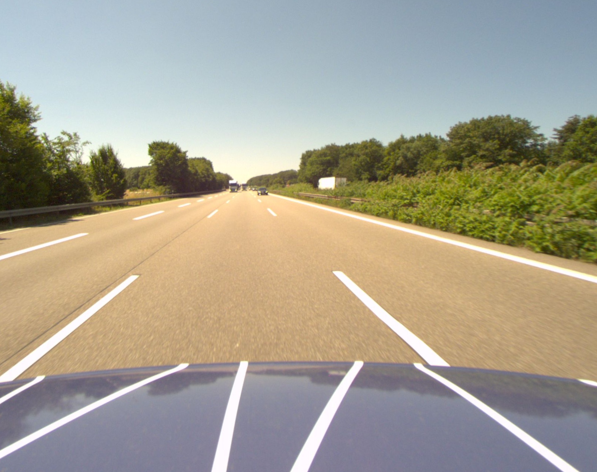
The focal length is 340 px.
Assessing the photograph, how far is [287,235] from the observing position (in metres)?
11.4

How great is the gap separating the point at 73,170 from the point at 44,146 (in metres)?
2.28

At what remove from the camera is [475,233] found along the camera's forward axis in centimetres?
1044

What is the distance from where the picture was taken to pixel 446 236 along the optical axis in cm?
1099

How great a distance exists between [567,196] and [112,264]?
10.5m

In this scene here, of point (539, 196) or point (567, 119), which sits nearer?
point (539, 196)

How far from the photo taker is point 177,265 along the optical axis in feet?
23.4

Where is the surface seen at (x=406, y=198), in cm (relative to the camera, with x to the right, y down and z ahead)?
(437, -169, 1531)

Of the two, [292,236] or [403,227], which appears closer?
[292,236]

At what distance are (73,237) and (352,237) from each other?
974 cm

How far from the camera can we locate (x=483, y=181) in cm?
1087

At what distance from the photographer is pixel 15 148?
46.9ft

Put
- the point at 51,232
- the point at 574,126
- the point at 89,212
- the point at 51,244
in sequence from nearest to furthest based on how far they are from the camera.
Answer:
the point at 51,244 → the point at 51,232 → the point at 89,212 → the point at 574,126

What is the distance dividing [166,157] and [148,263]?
2062 inches

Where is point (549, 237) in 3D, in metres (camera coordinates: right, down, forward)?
(5.00, -0.06, 7.99)

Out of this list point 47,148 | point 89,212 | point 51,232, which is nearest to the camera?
point 51,232

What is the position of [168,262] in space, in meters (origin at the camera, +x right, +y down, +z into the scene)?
(-3.01, 0.59, 7.44)

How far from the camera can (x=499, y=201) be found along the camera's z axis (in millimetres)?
10111

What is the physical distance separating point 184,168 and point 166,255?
173 feet

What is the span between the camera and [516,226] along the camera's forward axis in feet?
31.2

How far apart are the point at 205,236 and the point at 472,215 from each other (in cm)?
799

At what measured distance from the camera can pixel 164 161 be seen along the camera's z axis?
171ft

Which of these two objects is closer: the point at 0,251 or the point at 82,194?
the point at 0,251
